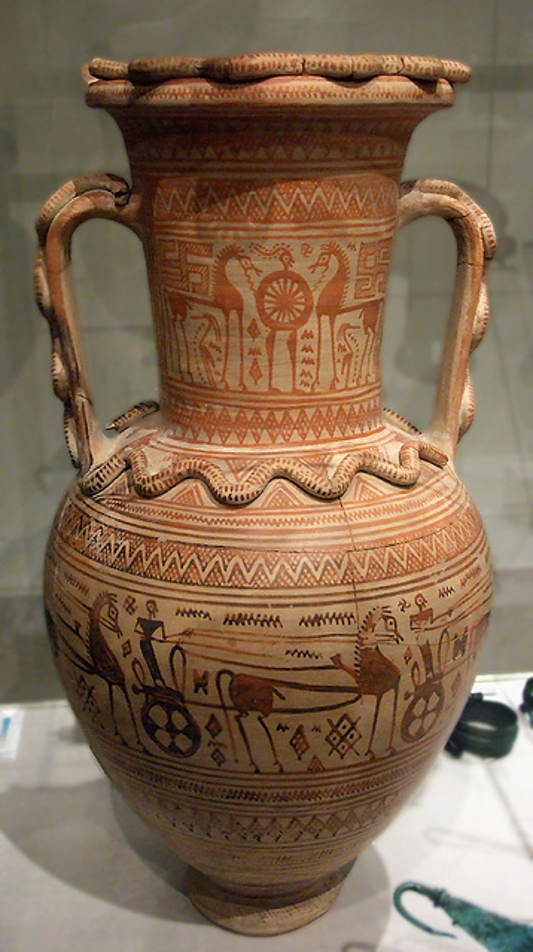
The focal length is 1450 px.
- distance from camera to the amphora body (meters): 0.97
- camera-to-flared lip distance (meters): 0.91
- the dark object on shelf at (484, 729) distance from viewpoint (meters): 1.39
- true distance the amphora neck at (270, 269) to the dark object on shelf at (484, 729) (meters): 0.61
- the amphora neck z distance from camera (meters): 0.96
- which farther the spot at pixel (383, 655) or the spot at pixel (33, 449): spot at pixel (33, 449)
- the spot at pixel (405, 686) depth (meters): 0.98
